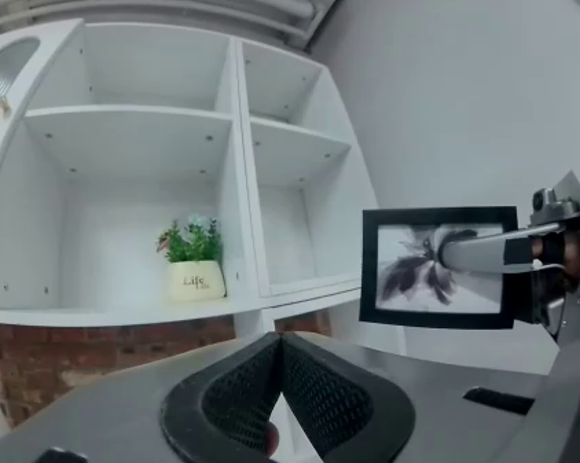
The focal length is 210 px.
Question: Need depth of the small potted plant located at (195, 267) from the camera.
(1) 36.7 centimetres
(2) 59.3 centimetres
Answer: (1) 36.7 centimetres

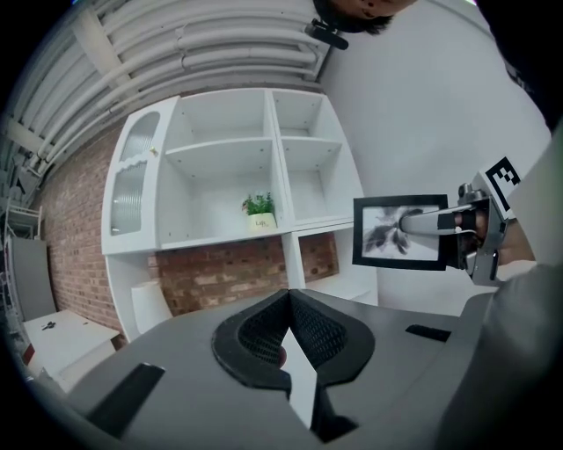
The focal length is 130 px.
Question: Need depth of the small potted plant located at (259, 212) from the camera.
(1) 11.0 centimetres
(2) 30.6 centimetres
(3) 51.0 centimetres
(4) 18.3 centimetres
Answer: (3) 51.0 centimetres

